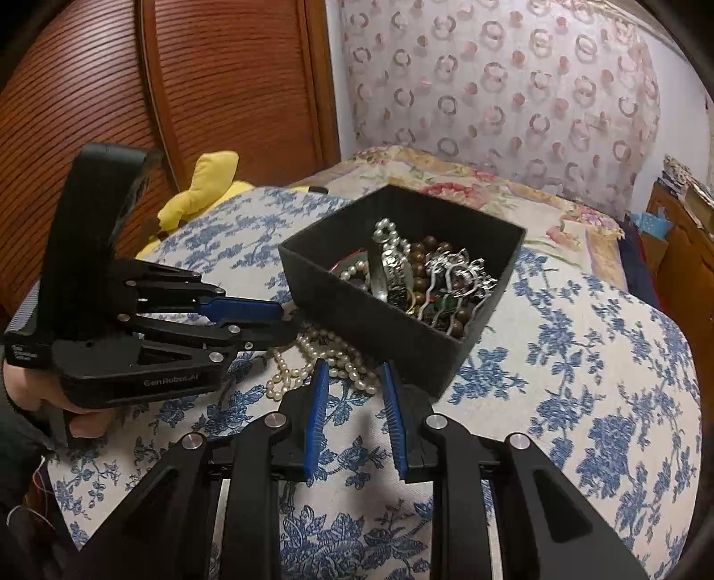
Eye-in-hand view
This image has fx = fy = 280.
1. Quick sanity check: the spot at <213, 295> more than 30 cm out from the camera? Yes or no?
no
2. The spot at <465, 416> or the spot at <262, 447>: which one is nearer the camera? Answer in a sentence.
Pretty sure it's the spot at <262, 447>.
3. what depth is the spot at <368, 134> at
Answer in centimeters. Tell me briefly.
Close to 194.4 cm.
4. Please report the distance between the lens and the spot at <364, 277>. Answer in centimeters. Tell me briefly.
Depth: 22.5 cm.
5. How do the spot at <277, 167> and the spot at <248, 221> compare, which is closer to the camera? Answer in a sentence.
The spot at <248, 221> is closer.
